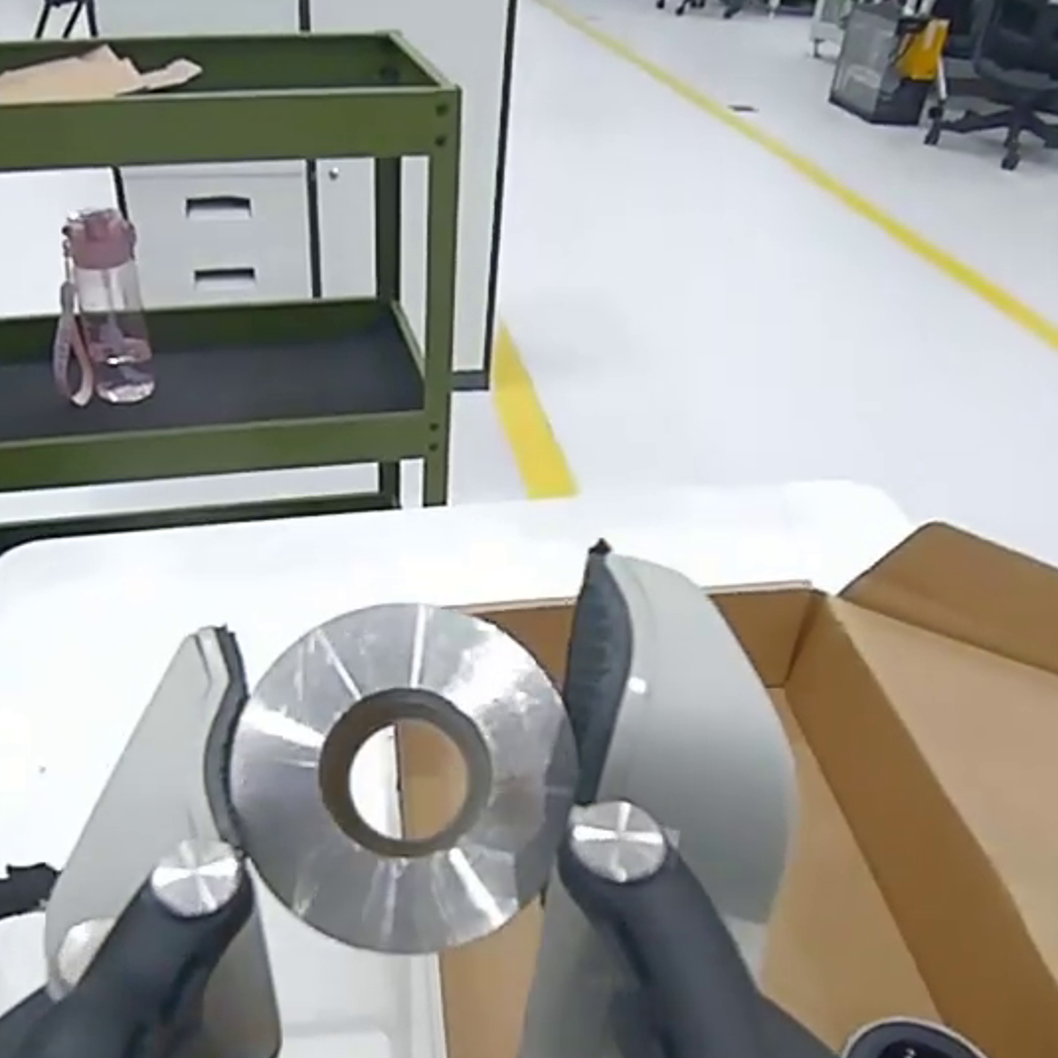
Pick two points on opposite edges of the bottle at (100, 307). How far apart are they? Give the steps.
Real size: about 21.1 cm
Opposite edges: (97, 210), (104, 400)
Apparent size = sqrt((104 - 97)^2 + (400 - 210)^2) = 190 px
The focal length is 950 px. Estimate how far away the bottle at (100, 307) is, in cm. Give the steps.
Distance from the camera = focal length * real size / apparent size = 950 * 21.1 / 190 = 105.5 cm
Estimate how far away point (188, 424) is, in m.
1.080
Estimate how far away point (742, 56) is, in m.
5.176
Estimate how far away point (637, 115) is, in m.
3.991
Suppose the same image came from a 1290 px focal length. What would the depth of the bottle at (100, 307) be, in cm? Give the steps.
Distance from the camera = focal length * real size / apparent size = 1290 * 21.1 / 190 = 143.3 cm
